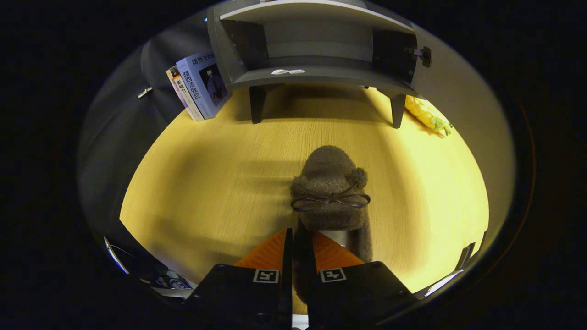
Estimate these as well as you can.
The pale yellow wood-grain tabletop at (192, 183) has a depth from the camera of 242 mm.
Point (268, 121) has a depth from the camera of 316 mm.
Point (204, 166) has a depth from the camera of 262 mm.
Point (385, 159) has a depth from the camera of 235 mm.
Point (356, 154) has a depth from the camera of 245 mm.
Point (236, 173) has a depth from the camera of 245 mm.
